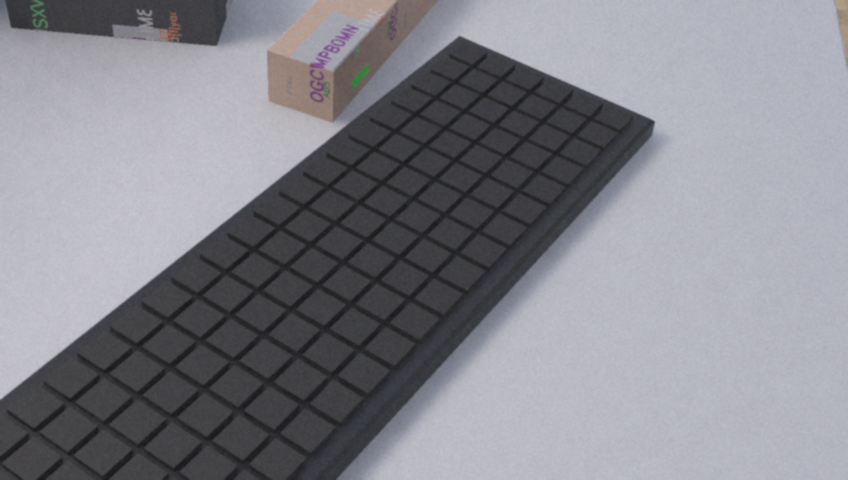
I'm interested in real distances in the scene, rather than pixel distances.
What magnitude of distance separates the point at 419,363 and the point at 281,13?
30.2cm

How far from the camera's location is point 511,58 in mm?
684

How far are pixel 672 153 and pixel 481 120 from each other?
0.108m

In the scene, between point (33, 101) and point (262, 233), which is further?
point (33, 101)

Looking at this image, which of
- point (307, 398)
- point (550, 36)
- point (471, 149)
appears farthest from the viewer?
point (550, 36)

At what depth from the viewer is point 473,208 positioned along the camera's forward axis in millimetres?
583

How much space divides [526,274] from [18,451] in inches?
9.69

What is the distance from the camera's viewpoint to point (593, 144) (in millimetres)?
628

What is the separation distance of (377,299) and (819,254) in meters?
0.232

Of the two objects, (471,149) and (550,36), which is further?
(550,36)

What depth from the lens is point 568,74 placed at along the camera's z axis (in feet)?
2.297

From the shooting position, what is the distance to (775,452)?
0.507 meters

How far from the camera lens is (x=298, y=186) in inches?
23.10

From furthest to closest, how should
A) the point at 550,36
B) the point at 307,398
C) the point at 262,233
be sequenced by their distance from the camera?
the point at 550,36 > the point at 262,233 > the point at 307,398

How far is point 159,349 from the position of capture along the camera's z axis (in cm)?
50.5

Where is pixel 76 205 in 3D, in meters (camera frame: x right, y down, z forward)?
(-0.174, -0.017, 0.591)

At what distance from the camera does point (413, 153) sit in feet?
2.008

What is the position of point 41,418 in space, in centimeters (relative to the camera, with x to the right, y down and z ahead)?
(-15.3, 7.2, 47.5)

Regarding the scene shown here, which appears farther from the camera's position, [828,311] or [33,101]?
[33,101]

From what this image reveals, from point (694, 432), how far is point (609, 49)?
29.0 cm

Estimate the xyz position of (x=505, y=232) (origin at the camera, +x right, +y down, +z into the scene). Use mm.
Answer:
(39, -4, 572)

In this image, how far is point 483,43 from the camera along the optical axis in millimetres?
718

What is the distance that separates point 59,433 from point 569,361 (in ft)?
0.729
